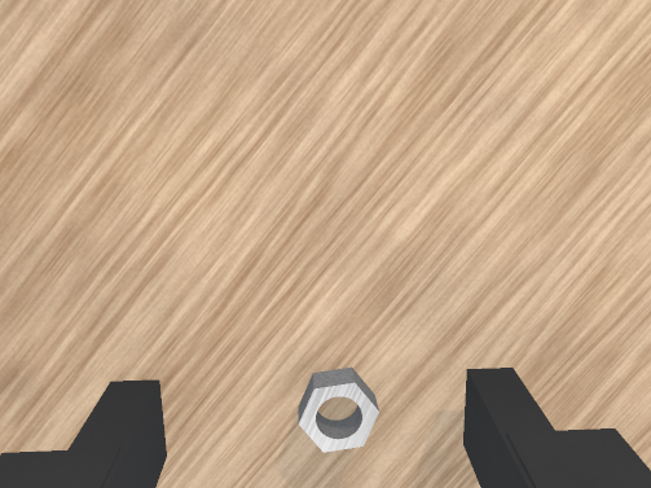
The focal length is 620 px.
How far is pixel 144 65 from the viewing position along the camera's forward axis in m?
0.130

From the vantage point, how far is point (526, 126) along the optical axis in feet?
0.447

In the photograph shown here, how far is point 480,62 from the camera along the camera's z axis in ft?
0.435

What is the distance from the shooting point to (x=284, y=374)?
0.483 feet

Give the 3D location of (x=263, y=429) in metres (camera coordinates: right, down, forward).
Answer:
(-0.015, 0.044, 0.150)

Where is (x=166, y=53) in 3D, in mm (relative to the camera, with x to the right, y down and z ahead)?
(-33, -39, 129)

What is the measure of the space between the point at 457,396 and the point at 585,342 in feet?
0.110

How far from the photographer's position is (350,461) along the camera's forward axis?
0.503 ft

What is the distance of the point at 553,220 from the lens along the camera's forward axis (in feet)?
0.464

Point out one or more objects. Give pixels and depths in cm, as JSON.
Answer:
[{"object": "nut", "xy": [347, 426], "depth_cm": 14.7}]

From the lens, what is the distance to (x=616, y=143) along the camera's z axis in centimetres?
13.8

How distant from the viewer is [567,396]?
15.2cm

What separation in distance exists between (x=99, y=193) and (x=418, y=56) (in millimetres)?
74
